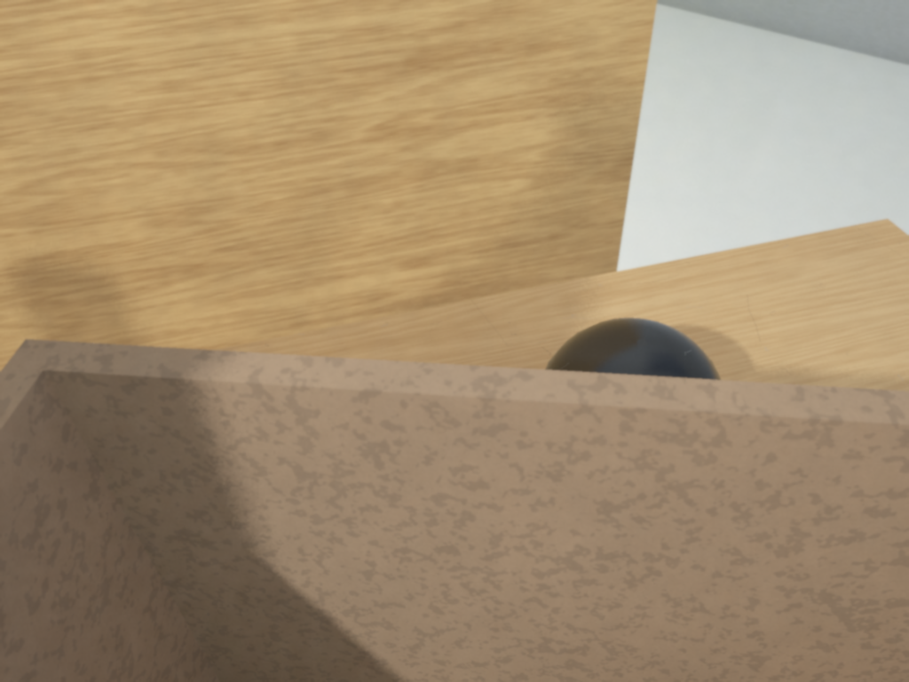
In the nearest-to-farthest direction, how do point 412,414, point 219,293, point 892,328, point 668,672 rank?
point 412,414 < point 668,672 < point 892,328 < point 219,293

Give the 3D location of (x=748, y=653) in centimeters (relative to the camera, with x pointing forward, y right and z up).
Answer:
(15.4, 6.0, -6.4)

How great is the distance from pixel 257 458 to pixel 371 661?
75 mm

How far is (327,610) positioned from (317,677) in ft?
0.12

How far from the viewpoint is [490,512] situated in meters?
0.13

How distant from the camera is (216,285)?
59.1 cm

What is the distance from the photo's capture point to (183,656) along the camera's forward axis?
174 millimetres

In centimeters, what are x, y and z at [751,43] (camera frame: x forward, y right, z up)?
(241.6, 95.0, 95.3)

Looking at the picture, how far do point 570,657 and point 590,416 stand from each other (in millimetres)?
79

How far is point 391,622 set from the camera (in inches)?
6.41

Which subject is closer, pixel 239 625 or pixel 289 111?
pixel 239 625

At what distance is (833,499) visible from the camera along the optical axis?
4.64 inches

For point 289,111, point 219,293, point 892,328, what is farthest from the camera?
point 219,293

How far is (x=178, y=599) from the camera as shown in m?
0.17

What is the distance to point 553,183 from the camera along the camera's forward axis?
611 mm

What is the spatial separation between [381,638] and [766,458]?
9.7 centimetres

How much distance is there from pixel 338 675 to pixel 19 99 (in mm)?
435

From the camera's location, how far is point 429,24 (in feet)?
1.64

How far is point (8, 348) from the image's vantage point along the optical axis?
1.902ft

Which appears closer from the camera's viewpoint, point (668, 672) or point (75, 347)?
point (75, 347)

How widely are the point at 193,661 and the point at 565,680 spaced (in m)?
0.09

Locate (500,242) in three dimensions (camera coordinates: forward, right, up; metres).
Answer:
(0.637, 0.039, 0.083)

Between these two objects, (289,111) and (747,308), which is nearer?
(747,308)
